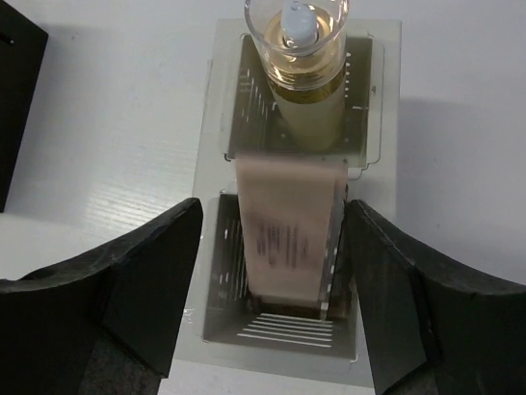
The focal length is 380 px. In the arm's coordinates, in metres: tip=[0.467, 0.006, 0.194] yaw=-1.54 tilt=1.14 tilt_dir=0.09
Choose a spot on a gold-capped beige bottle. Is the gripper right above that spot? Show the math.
Gold-capped beige bottle: at (297, 2)
Where the gripper would land: (283, 218)
Error right in the picture ≈ 0.012 m
Error up in the picture ≈ 0.083 m
Picture right, in the arm's axes = (cos(yaw), sin(yaw)) = (cos(-1.54), sin(-1.54)) = (0.031, -1.000)
Picture up, in the arm's axes = (-sin(yaw), cos(yaw)) = (1.000, 0.031)
Move = error right × picture right + error up × picture up = 0.012 × (0.031, -1.000) + 0.083 × (1.000, 0.031) = (0.083, -0.009) m
Goal = tip + move = (0.467, 0.006) + (0.083, -0.009) = (0.550, -0.003) m
Length of the move = √(0.083² + (-0.009)²) = 0.083 m
Lined up (within 0.02 m)? 0.083 ≥ 0.02, so no
